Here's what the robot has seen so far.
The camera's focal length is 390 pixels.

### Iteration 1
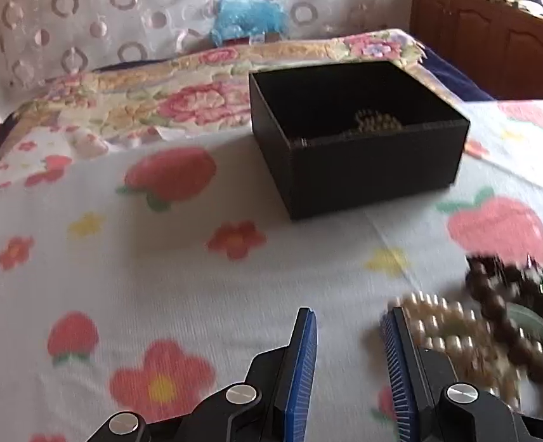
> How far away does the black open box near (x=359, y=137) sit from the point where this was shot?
21.8 centimetres

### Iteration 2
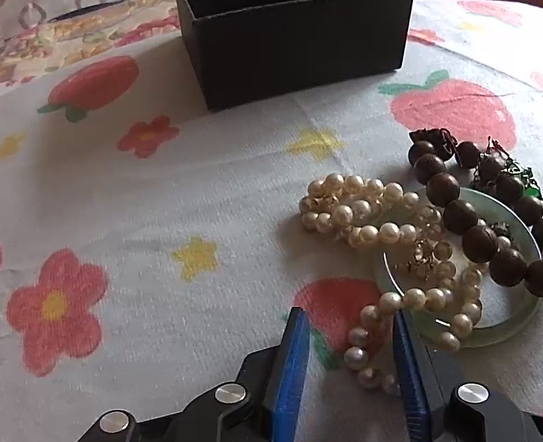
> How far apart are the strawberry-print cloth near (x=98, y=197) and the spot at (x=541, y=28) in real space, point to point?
41.9 centimetres
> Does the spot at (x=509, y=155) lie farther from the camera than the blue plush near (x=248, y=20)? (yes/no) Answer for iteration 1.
No
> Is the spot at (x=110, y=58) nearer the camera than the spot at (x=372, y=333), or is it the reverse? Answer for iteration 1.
The spot at (x=372, y=333)
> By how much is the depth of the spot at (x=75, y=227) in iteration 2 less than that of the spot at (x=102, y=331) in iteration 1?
2.8 centimetres
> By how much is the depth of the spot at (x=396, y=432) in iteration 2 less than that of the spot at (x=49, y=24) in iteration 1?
149.9 centimetres
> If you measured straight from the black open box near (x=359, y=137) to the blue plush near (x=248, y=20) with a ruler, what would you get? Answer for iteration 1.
189.9 centimetres
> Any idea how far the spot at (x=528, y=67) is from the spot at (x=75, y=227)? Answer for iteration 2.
32.1 centimetres
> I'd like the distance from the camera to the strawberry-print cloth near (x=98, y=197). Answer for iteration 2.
18.1 centimetres
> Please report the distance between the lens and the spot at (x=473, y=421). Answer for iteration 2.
6.3 centimetres
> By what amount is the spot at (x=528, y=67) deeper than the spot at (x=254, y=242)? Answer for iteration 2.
8.2 centimetres
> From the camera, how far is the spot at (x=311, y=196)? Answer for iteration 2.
15.7 centimetres
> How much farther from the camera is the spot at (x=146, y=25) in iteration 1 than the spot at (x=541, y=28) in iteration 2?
147.8 centimetres
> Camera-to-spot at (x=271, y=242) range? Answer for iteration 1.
23.9 centimetres
